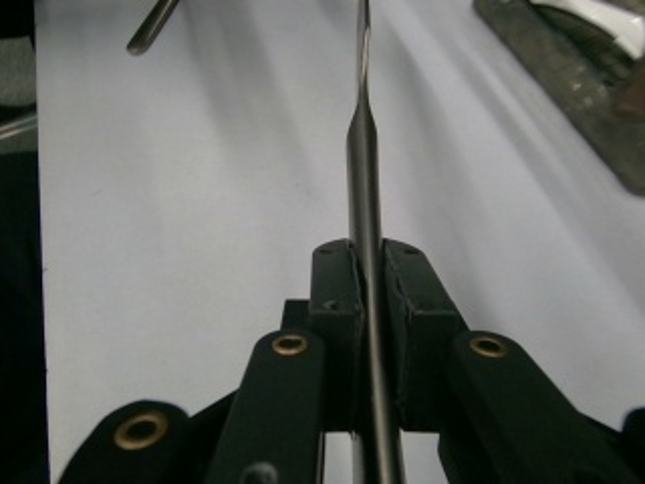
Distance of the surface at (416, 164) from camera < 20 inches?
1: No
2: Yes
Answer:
2
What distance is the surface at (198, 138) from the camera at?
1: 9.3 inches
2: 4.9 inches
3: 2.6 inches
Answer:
1
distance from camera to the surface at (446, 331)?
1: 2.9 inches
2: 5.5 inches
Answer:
1
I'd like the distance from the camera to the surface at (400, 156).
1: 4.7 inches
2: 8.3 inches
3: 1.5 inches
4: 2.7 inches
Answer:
2
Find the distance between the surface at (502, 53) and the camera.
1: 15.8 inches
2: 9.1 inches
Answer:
2
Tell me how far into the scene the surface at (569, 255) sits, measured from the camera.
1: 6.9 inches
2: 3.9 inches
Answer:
1
